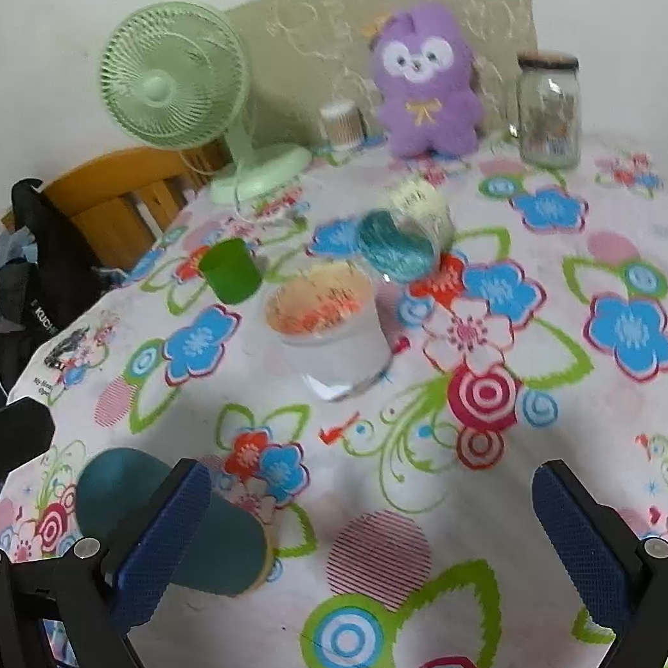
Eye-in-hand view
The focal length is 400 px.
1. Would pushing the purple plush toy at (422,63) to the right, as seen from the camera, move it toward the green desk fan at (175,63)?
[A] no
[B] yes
[A]
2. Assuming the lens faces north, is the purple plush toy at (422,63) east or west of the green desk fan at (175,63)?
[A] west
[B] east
[B]
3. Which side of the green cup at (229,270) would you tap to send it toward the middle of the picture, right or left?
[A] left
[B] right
[A]
